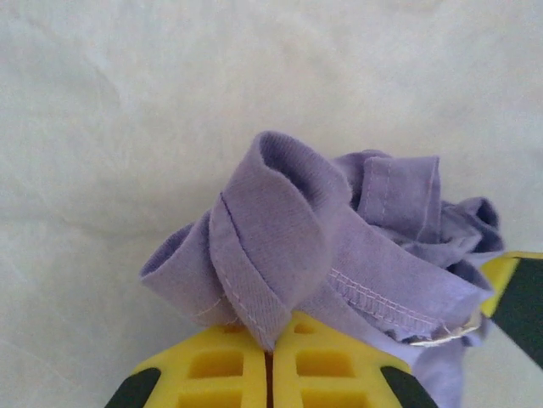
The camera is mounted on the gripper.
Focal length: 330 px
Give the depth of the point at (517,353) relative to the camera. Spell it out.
thirty centimetres

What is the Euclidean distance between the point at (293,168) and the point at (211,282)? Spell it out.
three centimetres

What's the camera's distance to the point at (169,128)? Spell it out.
seventeen centimetres

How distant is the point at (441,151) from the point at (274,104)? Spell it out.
fourteen centimetres

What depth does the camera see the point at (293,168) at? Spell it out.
eight centimetres

